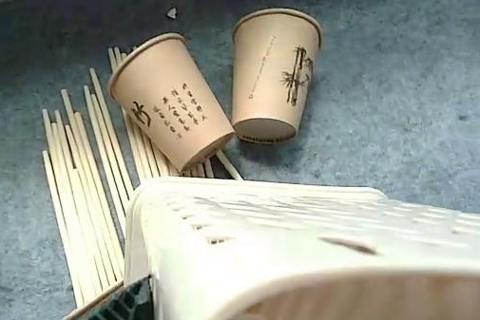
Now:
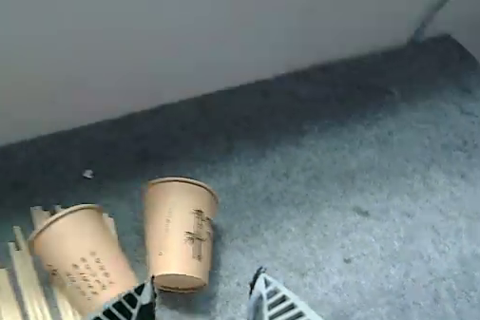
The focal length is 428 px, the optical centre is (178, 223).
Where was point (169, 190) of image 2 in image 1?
[270, 24]
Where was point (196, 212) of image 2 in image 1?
[297, 50]
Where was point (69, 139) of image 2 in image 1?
out of view
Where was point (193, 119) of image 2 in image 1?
out of view
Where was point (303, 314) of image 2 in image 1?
on the gripper
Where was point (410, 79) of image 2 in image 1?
out of view
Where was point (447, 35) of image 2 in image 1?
out of view
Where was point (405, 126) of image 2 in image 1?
out of view
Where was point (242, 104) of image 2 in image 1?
out of view
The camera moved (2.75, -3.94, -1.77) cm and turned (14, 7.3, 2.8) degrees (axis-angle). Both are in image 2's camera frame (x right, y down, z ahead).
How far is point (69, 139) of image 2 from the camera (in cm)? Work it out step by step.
In image 1: out of view, so can't triangulate
Depth ~ 50.2 cm
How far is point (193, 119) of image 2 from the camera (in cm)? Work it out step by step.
In image 1: out of view, so can't triangulate
Depth ~ 53.6 cm
